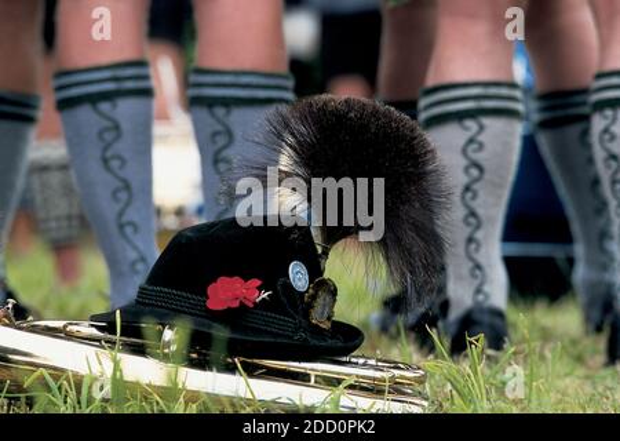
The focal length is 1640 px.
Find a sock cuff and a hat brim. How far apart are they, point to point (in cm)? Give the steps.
Sock cuff: at (239, 87), depth: about 208.4 cm
Hat brim: at (245, 339), depth: about 167.5 cm
Offset in the image plane: about 29.2 cm
Depth offset = 208.4 - 167.5 = 40.9 cm
Total distance = sqrt(offset in the image plane^2 + depth offset^2) = sqrt(29.2^2 + 40.9^2) = 50.3 cm
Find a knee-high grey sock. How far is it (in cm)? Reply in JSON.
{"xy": [474, 182], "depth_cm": 212.9}
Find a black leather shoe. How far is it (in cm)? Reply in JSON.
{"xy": [480, 325], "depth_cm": 211.9}
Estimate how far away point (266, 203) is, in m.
1.74
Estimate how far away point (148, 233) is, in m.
2.10
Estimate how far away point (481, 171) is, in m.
2.13
